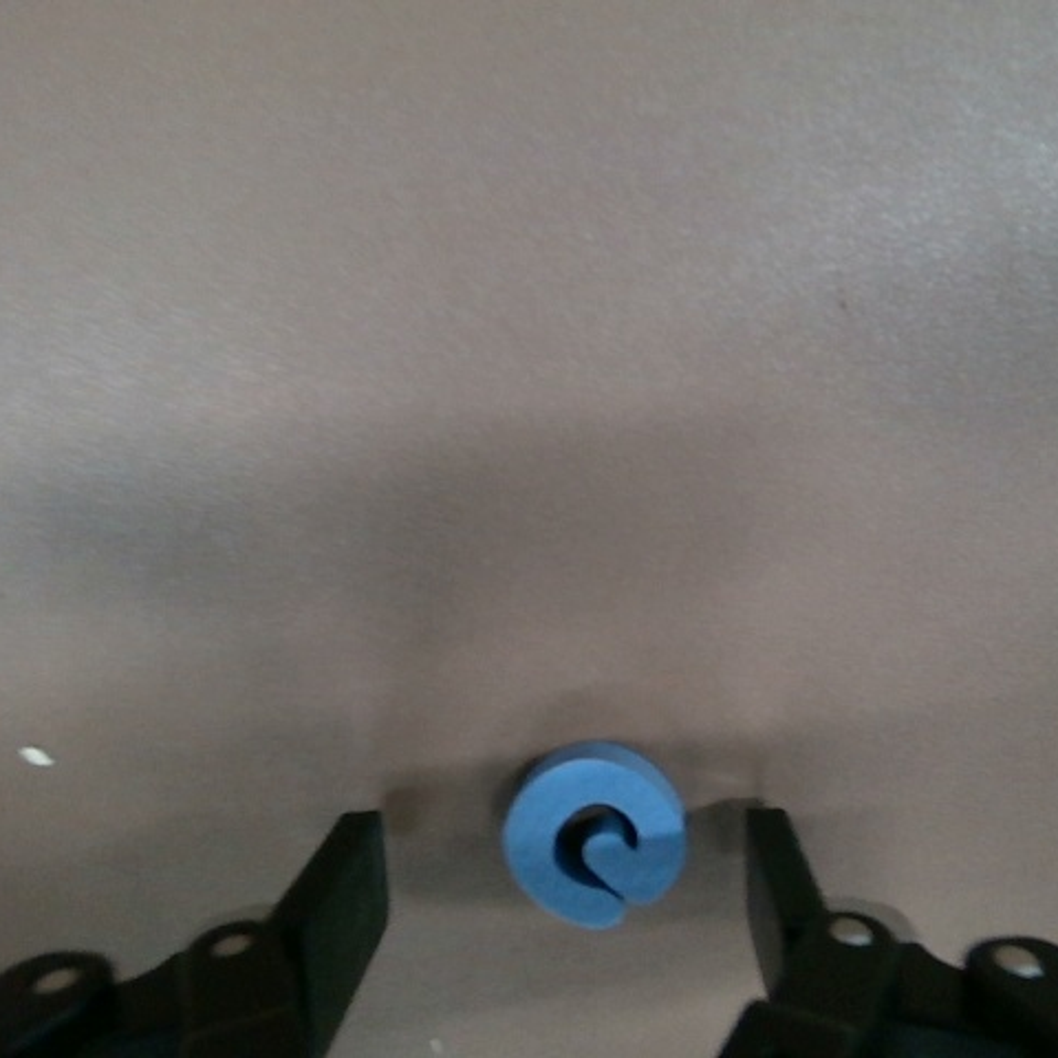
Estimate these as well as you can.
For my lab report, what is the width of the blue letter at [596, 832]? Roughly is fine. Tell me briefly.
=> About 3cm, judging by the image.
